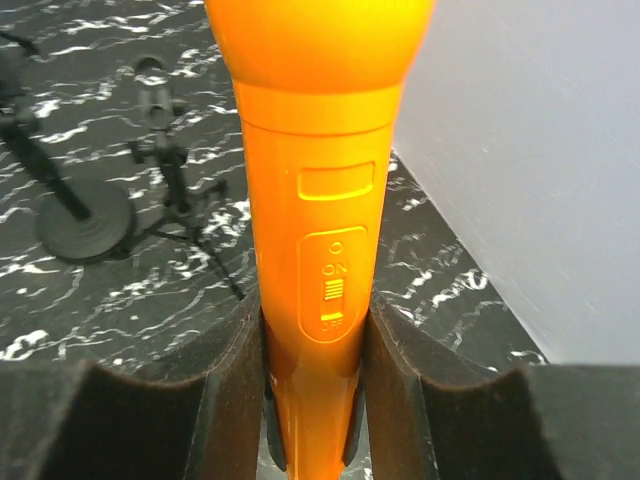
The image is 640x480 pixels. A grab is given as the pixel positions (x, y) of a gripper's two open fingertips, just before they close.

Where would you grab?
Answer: [[154, 75], [155, 101]]

